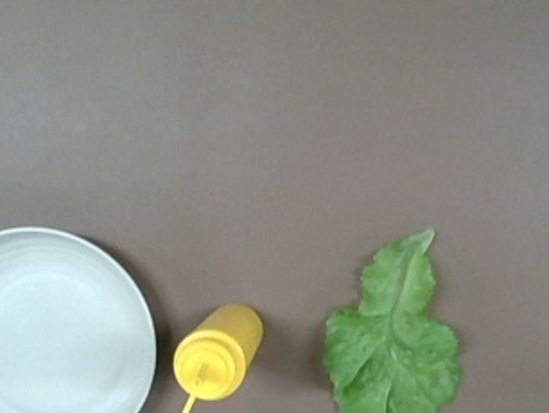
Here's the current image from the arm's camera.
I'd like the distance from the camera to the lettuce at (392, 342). Looks like 56.3 cm.
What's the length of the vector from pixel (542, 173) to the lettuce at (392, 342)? Somewhere around 18.9 cm.
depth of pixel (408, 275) Looks like 56.4 cm.
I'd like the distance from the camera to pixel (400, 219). About 58.1 cm.
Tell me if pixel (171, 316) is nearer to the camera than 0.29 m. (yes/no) no
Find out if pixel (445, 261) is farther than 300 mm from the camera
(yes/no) yes
